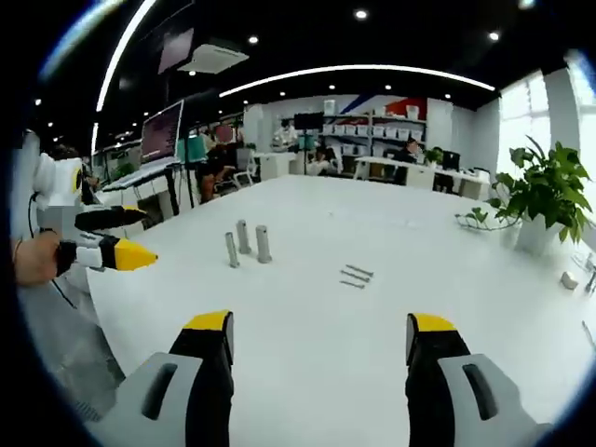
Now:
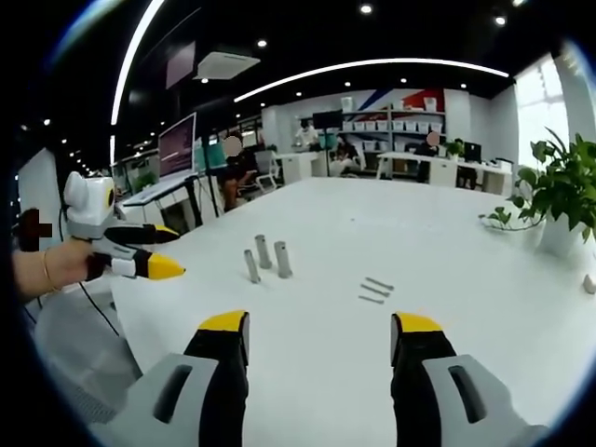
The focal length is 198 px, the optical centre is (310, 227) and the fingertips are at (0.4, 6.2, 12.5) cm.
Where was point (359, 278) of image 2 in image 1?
[340, 265]
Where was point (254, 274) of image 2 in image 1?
[234, 258]
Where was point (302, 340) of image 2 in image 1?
[284, 322]
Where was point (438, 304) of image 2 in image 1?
[417, 291]
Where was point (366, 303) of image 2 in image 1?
[347, 288]
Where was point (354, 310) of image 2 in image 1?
[335, 296]
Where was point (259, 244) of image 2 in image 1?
[239, 229]
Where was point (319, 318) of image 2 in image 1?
[301, 300]
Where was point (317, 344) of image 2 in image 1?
[300, 325]
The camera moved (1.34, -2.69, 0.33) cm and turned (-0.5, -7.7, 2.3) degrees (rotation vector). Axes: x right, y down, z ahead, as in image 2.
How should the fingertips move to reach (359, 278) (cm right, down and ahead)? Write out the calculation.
In image 1: (340, 265)
Lens distortion: too large to triangulate
Estimated depth ≈ 32.2 cm
Right of the camera ≈ 8.4 cm
Down from the camera ≈ 8.8 cm
Offset = (right, down, depth) - fingertips = (8.4, 8.8, 32.2) - (0.4, 6.2, 12.5) = (8.0, 2.6, 19.7) cm
Would the fingertips close on that exact spot? no
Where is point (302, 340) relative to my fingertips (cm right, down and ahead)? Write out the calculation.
In image 1: (284, 322)
Lens distortion: too large to triangulate
Estimated depth ≈ 22.0 cm
Right of the camera ≈ -1.1 cm
Down from the camera ≈ 14.2 cm
Offset = (right, down, depth) - fingertips = (-1.1, 14.2, 22.0) - (0.4, 6.2, 12.5) = (-1.5, 8.0, 9.5) cm
Would the fingertips close on that exact spot? no
